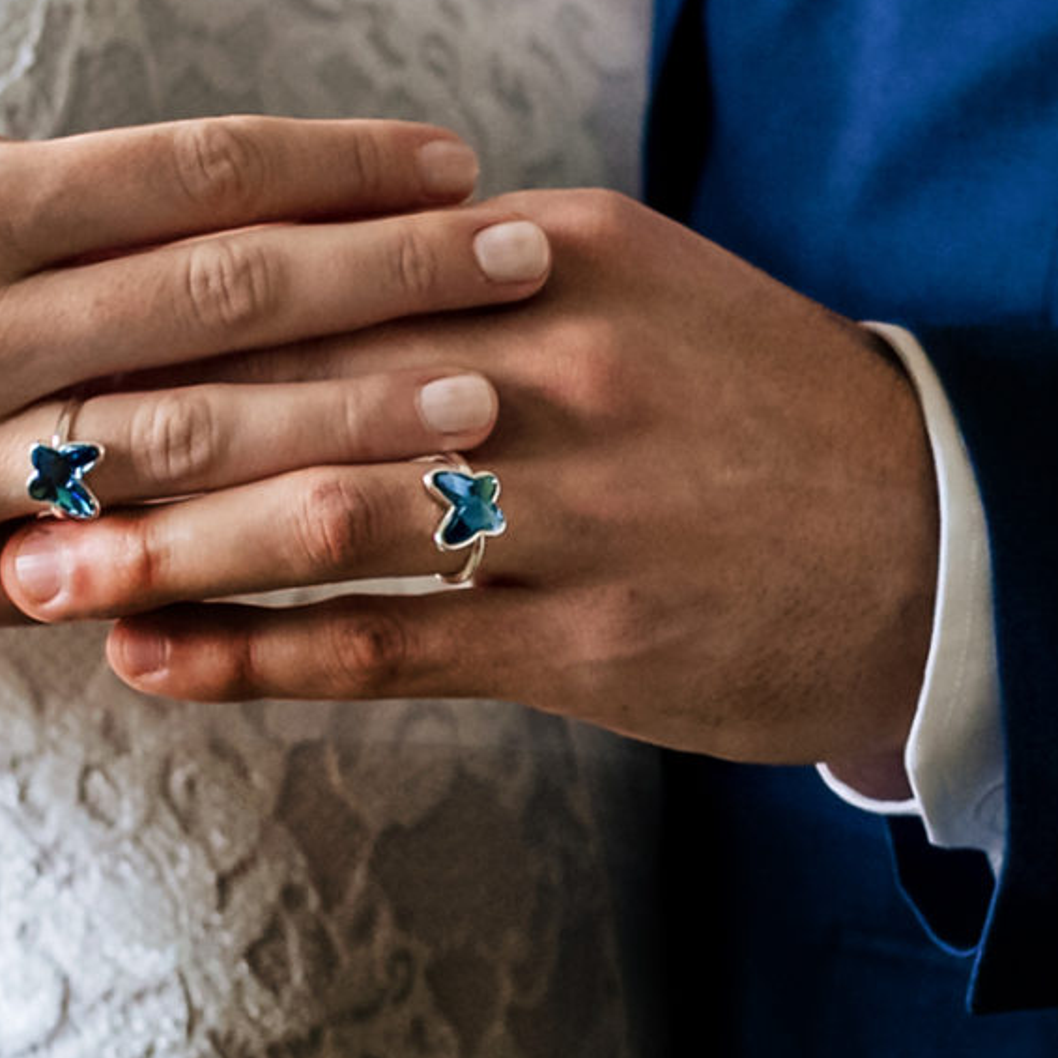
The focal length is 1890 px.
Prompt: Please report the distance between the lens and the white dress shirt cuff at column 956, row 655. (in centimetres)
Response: 33.8

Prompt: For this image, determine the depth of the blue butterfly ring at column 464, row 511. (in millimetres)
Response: 319

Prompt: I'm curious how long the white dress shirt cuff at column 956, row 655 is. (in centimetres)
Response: 9.3

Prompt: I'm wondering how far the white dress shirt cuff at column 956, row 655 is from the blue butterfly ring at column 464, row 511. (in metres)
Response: 0.095

